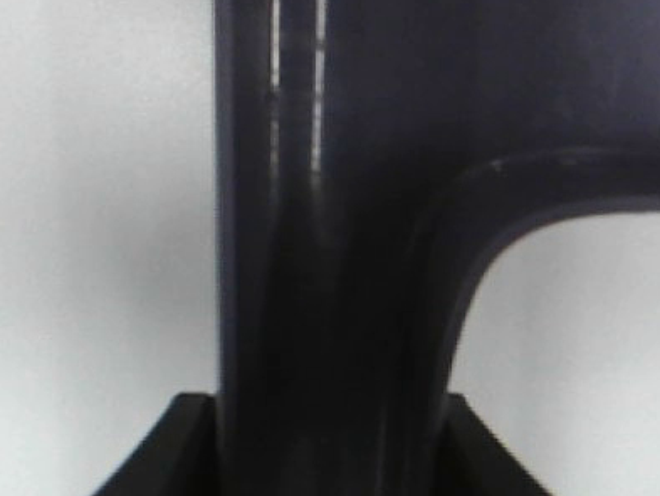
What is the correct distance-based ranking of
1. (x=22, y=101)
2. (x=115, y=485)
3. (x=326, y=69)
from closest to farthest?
(x=115, y=485)
(x=326, y=69)
(x=22, y=101)

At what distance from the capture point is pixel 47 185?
6.20 inches

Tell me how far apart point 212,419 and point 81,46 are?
0.08 m

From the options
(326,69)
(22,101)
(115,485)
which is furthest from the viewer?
(22,101)

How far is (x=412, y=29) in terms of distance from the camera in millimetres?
118

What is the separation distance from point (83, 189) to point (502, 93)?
82 mm

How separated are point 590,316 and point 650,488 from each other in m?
0.05

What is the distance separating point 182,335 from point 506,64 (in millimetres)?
86

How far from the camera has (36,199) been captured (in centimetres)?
15.8

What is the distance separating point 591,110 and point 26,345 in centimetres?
11.8

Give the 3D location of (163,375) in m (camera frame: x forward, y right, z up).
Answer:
(0.172, -0.035, -0.026)

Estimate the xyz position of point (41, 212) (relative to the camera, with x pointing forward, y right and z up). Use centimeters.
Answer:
(15.9, -5.6, 0.7)

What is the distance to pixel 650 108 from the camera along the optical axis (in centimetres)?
12.5

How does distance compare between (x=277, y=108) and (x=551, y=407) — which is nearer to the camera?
(x=277, y=108)

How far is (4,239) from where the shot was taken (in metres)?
0.16

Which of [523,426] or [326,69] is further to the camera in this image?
[523,426]

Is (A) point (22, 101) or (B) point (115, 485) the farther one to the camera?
(A) point (22, 101)

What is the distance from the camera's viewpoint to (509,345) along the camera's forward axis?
173 mm

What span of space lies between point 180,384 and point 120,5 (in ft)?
0.25

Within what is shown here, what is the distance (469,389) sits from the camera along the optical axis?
0.579ft

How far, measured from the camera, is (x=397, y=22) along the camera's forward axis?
11.8 cm

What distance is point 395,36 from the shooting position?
0.12 meters

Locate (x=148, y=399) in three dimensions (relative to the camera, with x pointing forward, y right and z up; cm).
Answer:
(17.4, -3.8, -3.2)
